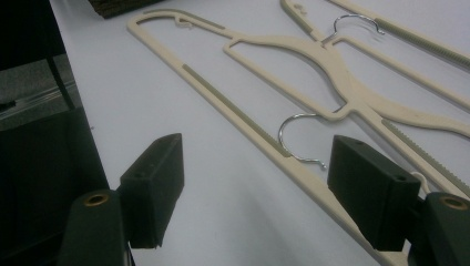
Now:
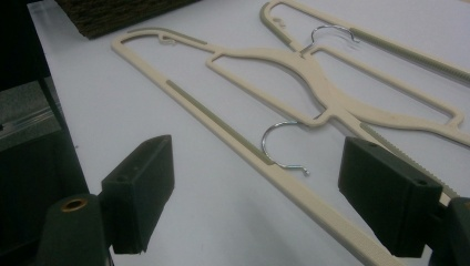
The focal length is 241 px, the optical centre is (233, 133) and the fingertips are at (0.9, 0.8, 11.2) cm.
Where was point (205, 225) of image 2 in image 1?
[218, 214]
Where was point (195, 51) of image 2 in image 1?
[212, 36]
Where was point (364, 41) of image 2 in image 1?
[389, 33]
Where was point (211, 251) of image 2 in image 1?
[223, 239]
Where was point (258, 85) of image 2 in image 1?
[277, 75]
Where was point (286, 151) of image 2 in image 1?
[303, 143]
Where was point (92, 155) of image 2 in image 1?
[108, 138]
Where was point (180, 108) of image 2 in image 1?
[196, 94]
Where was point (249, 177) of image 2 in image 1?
[265, 169]
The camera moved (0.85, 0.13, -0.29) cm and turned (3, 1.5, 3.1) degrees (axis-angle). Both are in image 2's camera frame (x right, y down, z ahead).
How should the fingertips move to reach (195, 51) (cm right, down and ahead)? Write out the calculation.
In image 1: (212, 36)
Lens distortion: small
Without the rotation = (212, 36) rotated by (-3, -1.5, -3.1) degrees = (201, 52)
Parallax in x = 201 − 195 = 6 px, too small to triangulate
Depth by eye ≈ 29.3 cm
Right of the camera = (x − centre x) × depth ÷ focal length = (195 − 233) × 29.3 ÷ 241 = -4.6 cm
Down from the camera = (y − centre y) × depth ÷ focal length = (51 − 133) × 29.3 ÷ 241 = -10.0 cm
From the fingertips = (right, down, depth) − fingertips = (-4.6, -10.0, 29.3) − (0.9, 0.8, 11.2) = (-5.5, -10.8, 18.1) cm
If I closed now, would that point be between the fingertips? no
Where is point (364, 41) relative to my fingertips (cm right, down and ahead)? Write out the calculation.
In image 1: (389, 33)
Lens distortion: small
Without the rotation = (389, 33) rotated by (-3, -1.5, -3.1) degrees = (372, 41)
Parallax in x = 372 − 364 = 8 px, too small to triangulate
Depth by eye ≈ 27.8 cm
Right of the camera = (x − centre x) × depth ÷ focal length = (364 − 233) × 27.8 ÷ 241 = 15.1 cm
Down from the camera = (y − centre y) × depth ÷ focal length = (41 − 133) × 27.8 ÷ 241 = -10.6 cm
From the fingertips = (right, down, depth) − fingertips = (15.1, -10.6, 27.8) − (0.9, 0.8, 11.2) = (14.2, -11.4, 16.6) cm
If I closed now, would that point be between the fingertips? no
